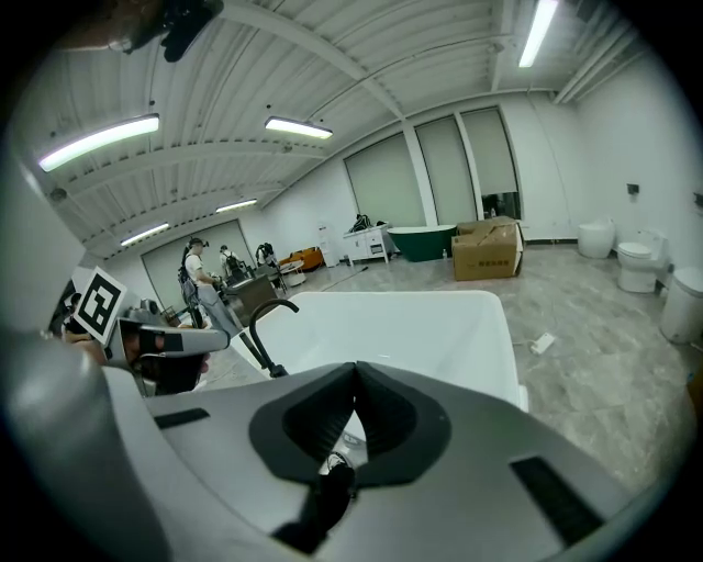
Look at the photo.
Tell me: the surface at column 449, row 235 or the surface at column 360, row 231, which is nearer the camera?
surface at column 449, row 235
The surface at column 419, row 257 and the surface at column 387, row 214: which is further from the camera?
surface at column 387, row 214
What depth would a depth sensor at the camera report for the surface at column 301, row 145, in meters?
2.74
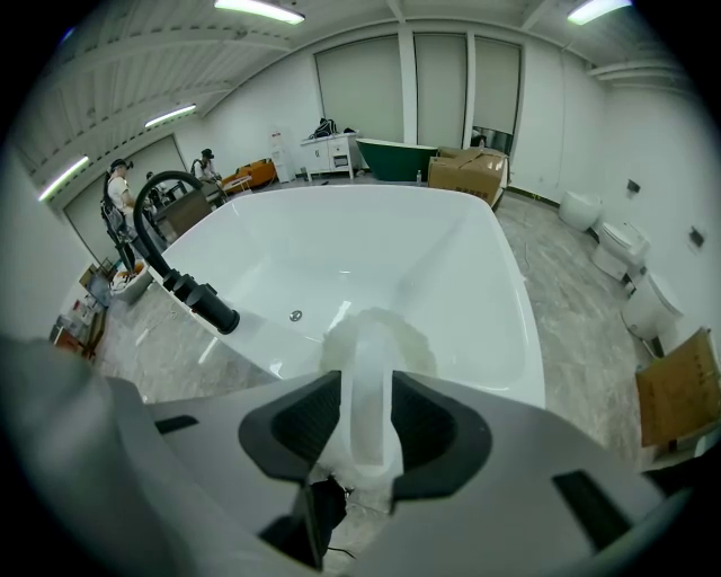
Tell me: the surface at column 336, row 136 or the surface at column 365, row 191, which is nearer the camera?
surface at column 365, row 191
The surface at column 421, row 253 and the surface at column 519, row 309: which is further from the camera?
surface at column 421, row 253
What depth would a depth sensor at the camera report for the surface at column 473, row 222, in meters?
0.50
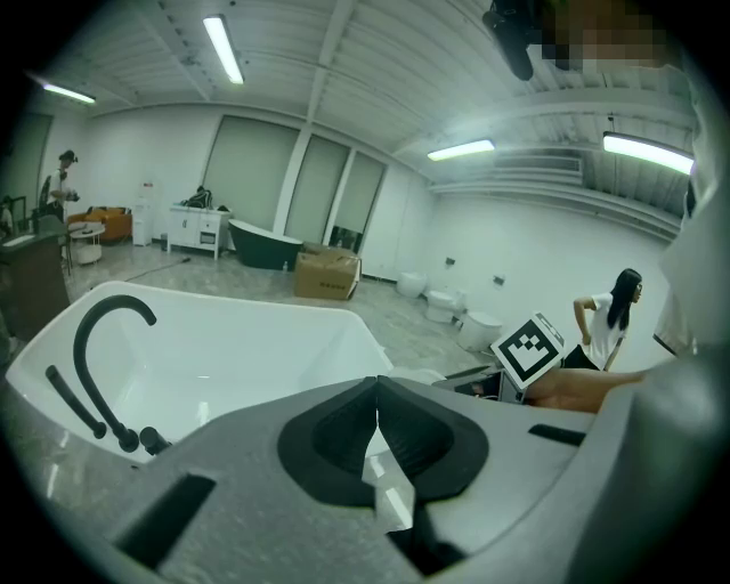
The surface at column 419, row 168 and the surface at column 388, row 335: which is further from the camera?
surface at column 419, row 168
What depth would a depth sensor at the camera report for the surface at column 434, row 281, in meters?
3.70
